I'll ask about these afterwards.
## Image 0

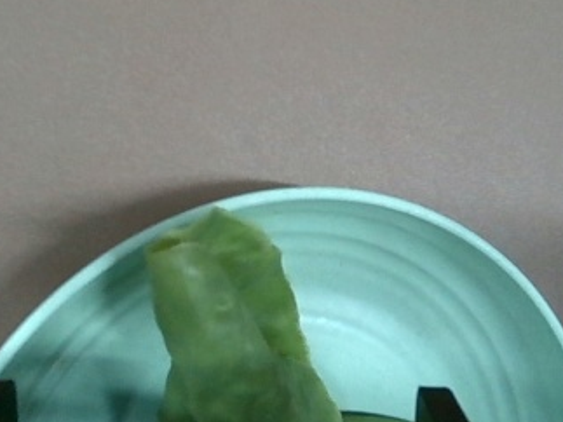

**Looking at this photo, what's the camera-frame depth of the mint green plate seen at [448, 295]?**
The z-distance from the camera to the mint green plate seen at [448, 295] is 8.3 in.

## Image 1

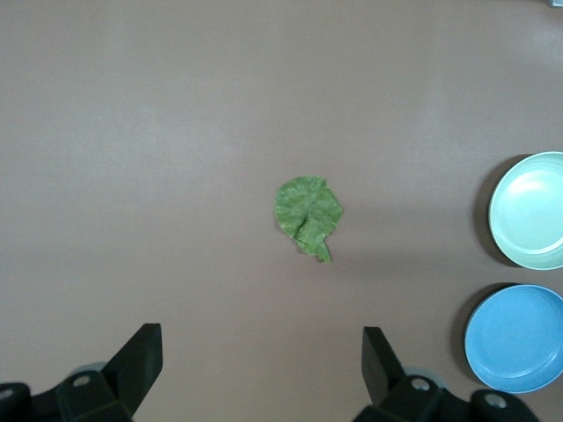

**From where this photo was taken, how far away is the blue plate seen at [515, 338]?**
The distance between the camera and the blue plate seen at [515, 338] comes out to 23.7 in.

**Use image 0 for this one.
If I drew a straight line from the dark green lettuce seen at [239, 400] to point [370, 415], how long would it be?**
The dark green lettuce seen at [239, 400] and point [370, 415] sit about 2.4 in from each other.

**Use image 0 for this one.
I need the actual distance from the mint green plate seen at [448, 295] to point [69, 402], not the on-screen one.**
The segment joining the mint green plate seen at [448, 295] and point [69, 402] has a length of 4.5 in.

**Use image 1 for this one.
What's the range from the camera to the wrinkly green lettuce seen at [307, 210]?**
The distance between the lens and the wrinkly green lettuce seen at [307, 210] is 22.4 in.

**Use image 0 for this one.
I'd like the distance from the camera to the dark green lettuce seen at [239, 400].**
Along the camera's viewing axis, the dark green lettuce seen at [239, 400] is 6.6 in out.

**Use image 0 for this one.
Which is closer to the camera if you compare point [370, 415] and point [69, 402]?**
In the depth comparison of point [370, 415] and point [69, 402], the closer one is point [69, 402].

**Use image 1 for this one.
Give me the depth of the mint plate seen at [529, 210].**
The mint plate seen at [529, 210] has a depth from the camera of 22.7 in.

